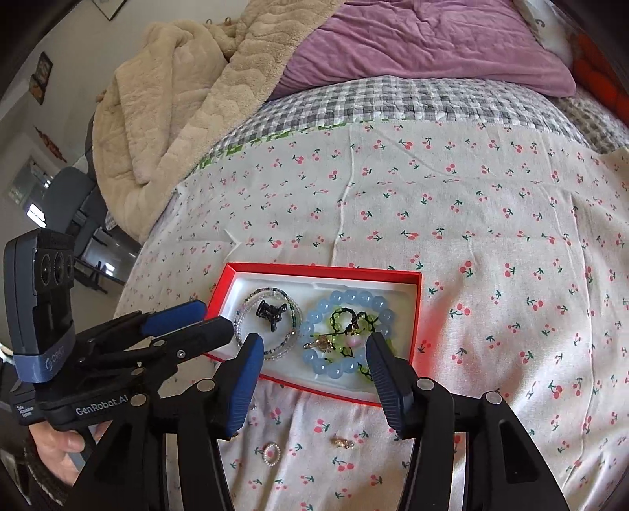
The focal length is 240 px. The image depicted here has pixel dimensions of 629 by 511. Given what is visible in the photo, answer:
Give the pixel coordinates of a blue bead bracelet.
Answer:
(346, 367)

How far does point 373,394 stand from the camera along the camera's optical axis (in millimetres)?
142

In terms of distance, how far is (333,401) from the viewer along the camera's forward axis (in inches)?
7.20

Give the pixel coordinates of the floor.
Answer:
[98, 302]

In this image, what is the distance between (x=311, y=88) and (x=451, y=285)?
1.743 feet

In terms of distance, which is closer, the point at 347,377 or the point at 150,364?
the point at 150,364

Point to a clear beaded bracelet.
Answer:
(293, 334)

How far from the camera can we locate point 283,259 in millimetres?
275

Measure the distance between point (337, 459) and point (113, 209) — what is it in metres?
0.939

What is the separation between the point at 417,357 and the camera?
177mm

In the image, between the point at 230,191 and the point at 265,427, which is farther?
the point at 230,191

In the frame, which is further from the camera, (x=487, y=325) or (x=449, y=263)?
(x=449, y=263)

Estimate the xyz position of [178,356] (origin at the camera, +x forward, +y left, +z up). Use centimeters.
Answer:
(11.4, 7.6, -4.5)

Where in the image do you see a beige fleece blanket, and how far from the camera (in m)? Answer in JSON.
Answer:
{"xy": [177, 102], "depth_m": 0.511}

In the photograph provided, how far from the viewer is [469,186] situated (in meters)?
0.208

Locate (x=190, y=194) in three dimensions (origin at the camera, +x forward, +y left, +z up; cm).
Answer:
(45.3, 26.9, 17.6)

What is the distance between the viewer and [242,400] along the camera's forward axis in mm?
78

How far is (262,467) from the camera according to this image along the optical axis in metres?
0.169

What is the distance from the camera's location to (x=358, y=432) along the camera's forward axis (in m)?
0.166

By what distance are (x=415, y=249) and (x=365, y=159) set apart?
154 millimetres

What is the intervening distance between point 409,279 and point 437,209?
10.8 cm
